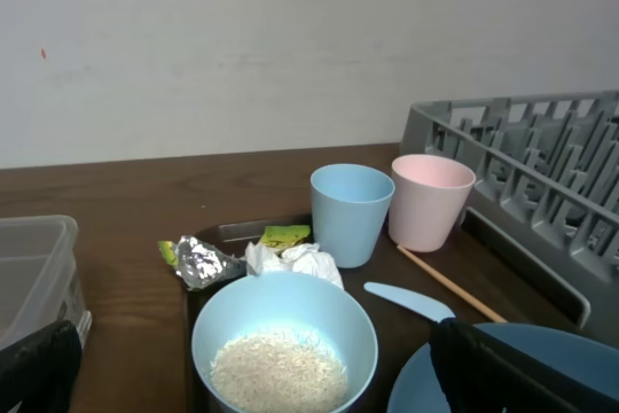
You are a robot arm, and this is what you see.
(1) how far the blue cup @ (352, 189) from gripper fingers
Options: 0.64 m | 0.29 m | 0.06 m | 0.13 m
Solution: 0.29 m
(2) How distant is the bowl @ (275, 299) from the gripper fingertips?
Options: 0.77 m | 0.39 m | 1.53 m | 0.19 m
Solution: 0.19 m
